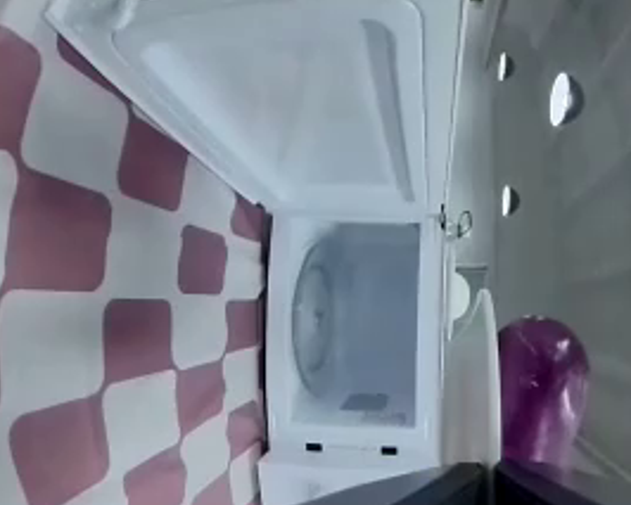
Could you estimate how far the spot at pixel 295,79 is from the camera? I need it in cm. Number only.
22.7
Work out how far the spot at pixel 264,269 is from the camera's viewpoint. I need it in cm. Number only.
52.8
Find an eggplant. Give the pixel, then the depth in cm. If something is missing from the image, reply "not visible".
539,385, 10.0 cm
